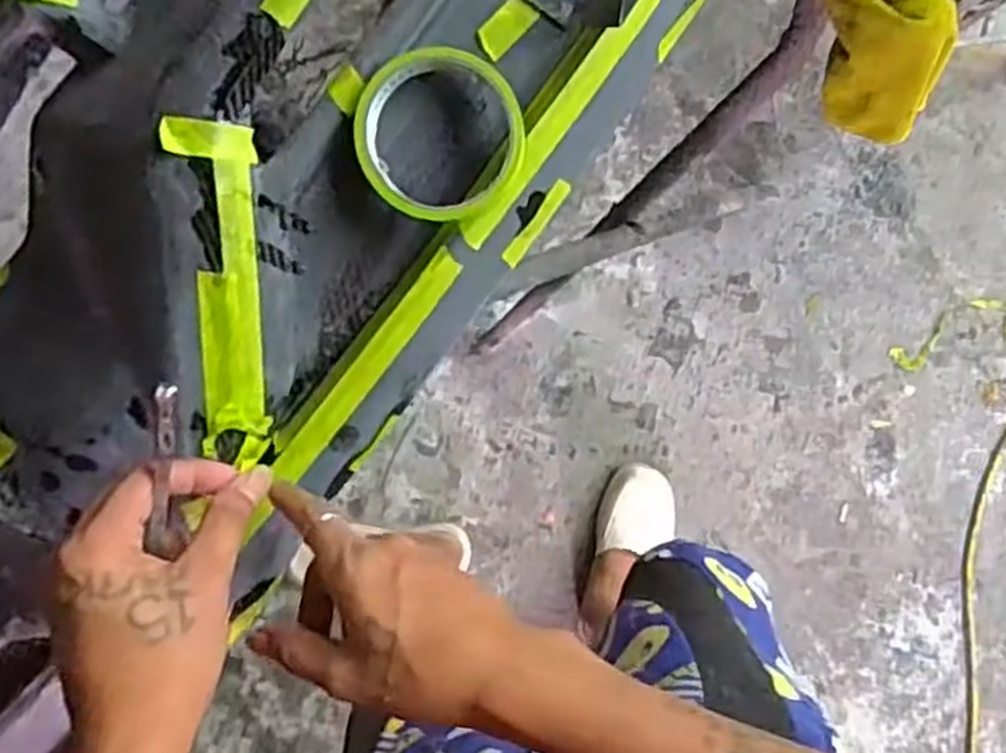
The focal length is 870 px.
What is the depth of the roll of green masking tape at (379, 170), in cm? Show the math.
Endpoints: (440, 45), (440, 224)
True span ~ 9.5 cm
Span in pixels = 224 - 45 = 179 px
Distance from the camera = focal length * true span / span in pixels = 870 * 9.5 / 179 = 46.2 cm
